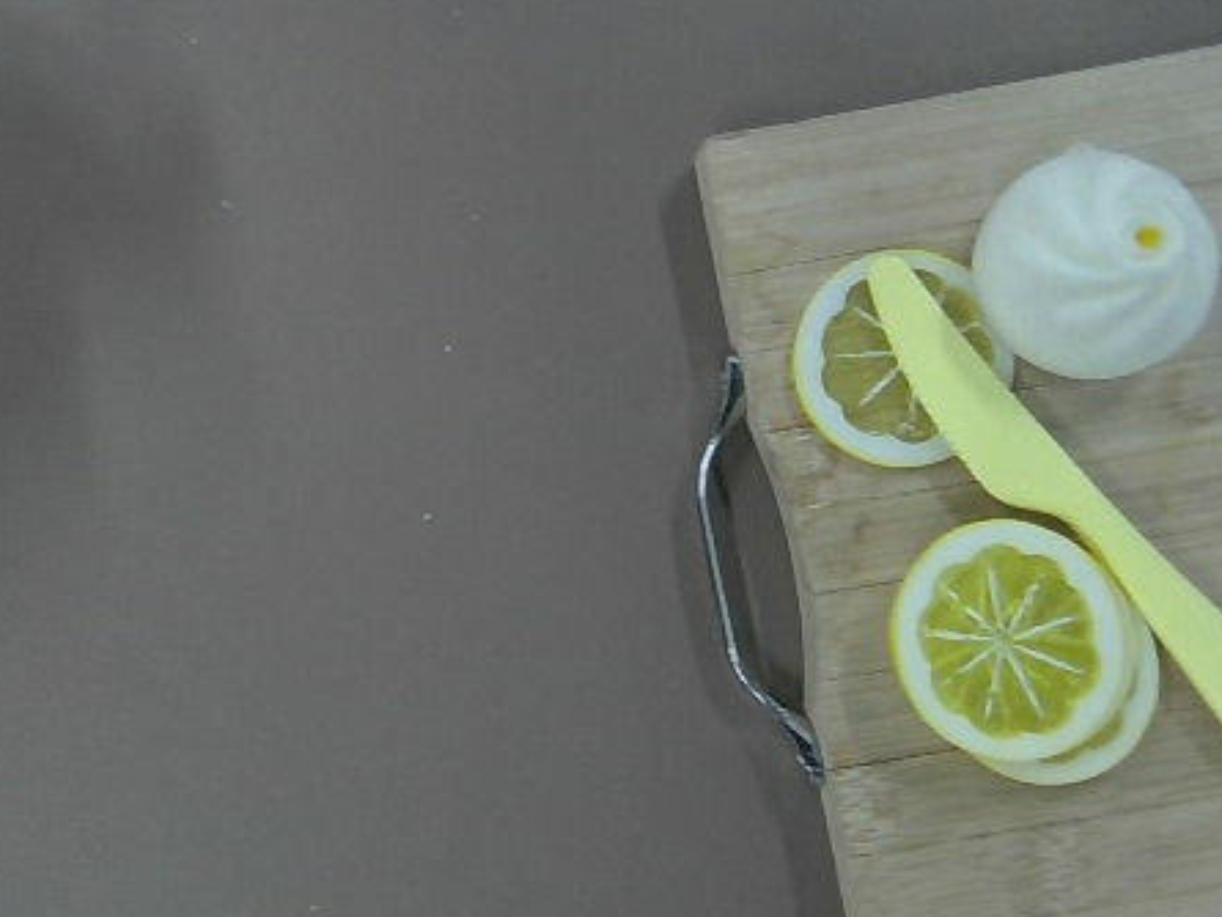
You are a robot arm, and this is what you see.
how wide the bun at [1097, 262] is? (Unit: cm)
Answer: Close to 5.8 centimeters.
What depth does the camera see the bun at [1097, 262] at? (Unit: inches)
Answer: About 12.2 inches.
